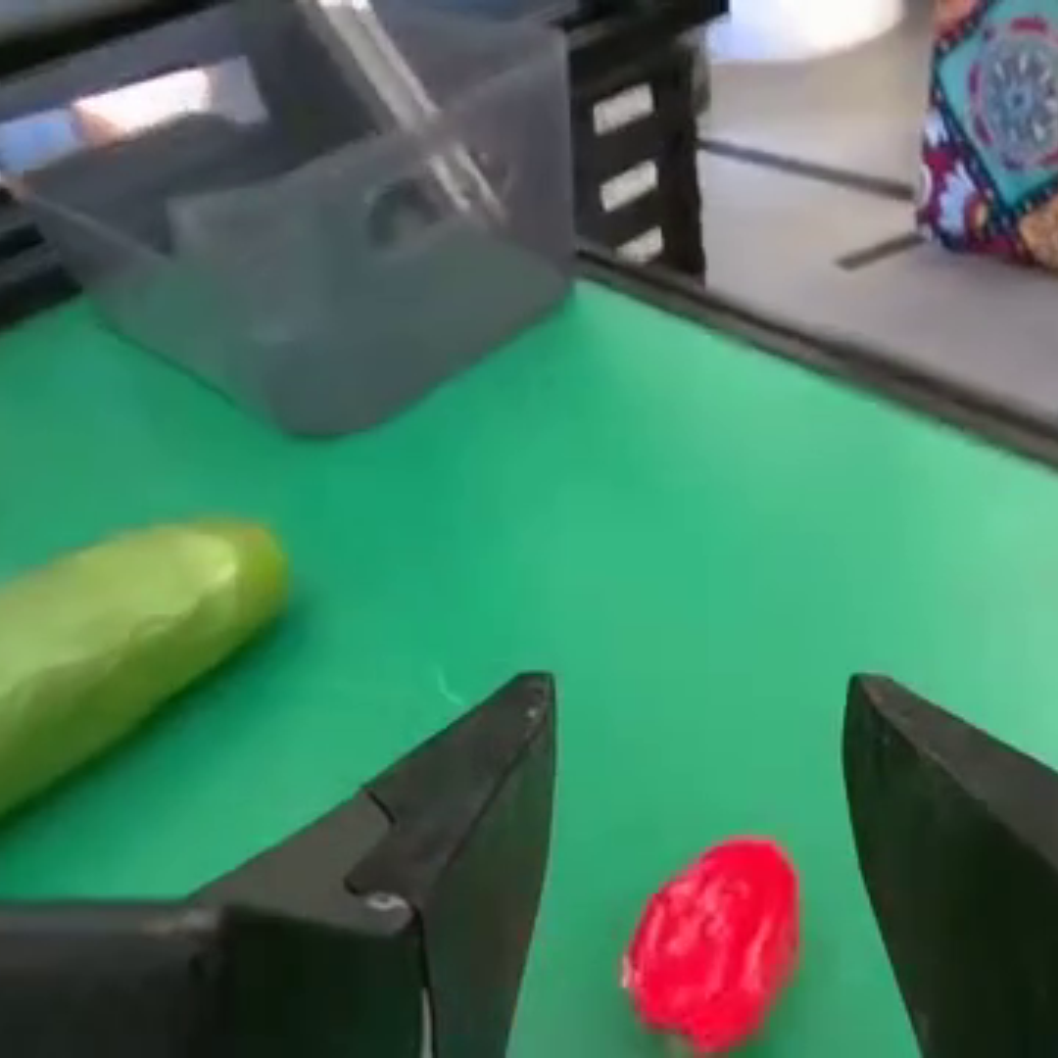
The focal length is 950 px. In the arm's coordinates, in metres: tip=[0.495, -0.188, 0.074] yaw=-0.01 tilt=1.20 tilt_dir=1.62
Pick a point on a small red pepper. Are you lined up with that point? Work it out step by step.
Small red pepper: at (712, 936)
Where the gripper would land if lowered straight down: (739, 928)
Error right in the image ≈ -0.004 m
Error up in the image ≈ 0.000 m
Image right, in the arm's axes = (cos(yaw), sin(yaw)) = (cos(-0.01), sin(-0.01)) = (1.000, -0.010)
Image up, in the arm's axes = (-sin(yaw), cos(yaw)) = (0.010, 1.000)
Move = error right × image right + error up × image up = -0.004 × (1.000, -0.010) + 0.000 × (0.010, 1.000) = (-0.004, 0.000) m
Target = tip + move = (0.495, -0.188) + (-0.004, 0.000) = (0.491, -0.188) m
Distance to move = √((-0.004)² + 0.000²) = 0.004 m
Lined up (within 0.02 m)? 0.004 < 0.02, so yes
